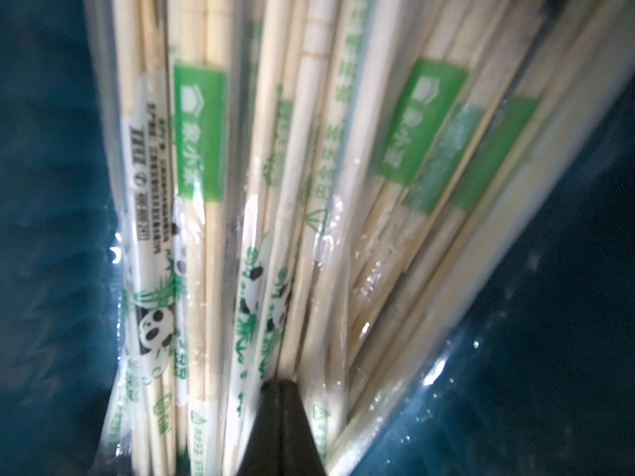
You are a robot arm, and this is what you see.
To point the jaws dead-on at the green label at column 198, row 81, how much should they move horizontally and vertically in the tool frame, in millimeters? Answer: 18mm left / 90mm up
